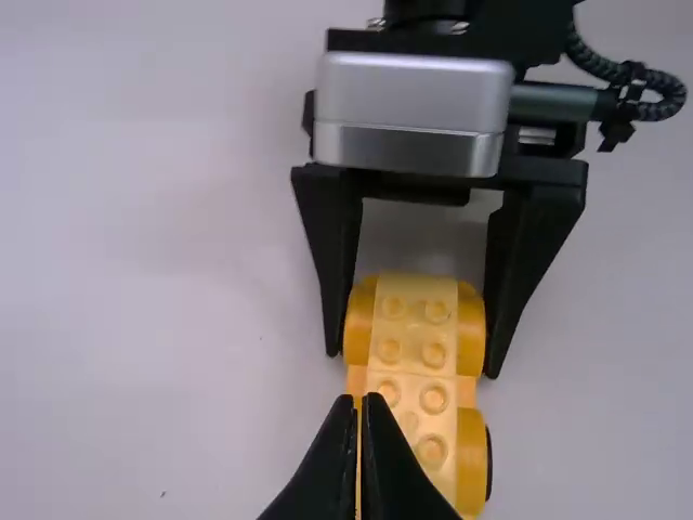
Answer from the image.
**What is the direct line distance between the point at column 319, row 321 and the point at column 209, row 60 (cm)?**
22.9

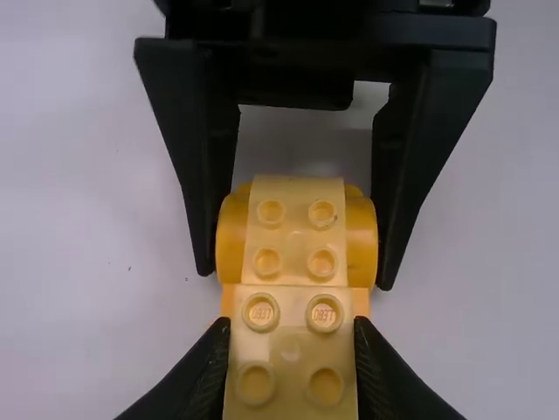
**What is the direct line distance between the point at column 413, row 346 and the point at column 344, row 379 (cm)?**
5.8

